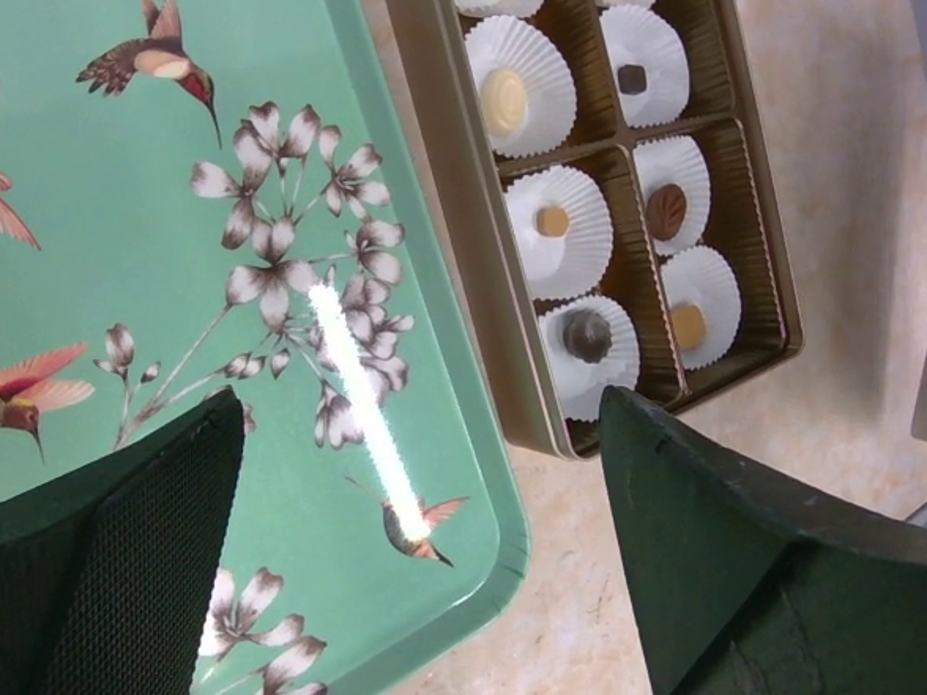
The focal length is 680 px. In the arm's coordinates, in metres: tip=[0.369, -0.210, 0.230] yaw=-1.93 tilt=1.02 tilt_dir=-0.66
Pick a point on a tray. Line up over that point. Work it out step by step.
Tray: at (185, 297)
Going straight down, the gripper lands at: (241, 386)
Error right in the image ≈ -0.028 m
Error up in the image ≈ 0.042 m
Image right, in the arm's axes = (cos(yaw), sin(yaw)) = (cos(-1.93), sin(-1.93)) = (-0.352, -0.936)
Image up, in the arm's axes = (-sin(yaw), cos(yaw)) = (0.936, -0.352)
Move = error right · image right + error up · image up = -0.028 · (-0.352, -0.936) + 0.042 · (0.936, -0.352) = (0.049, 0.011) m
Target = tip + move = (0.369, -0.210) + (0.049, 0.011) = (0.418, -0.199) m
Length of the move = √(0.049² + 0.011²) = 0.050 m
Already lined up (within 0.02 m)? 0.050 ≥ 0.02, so no
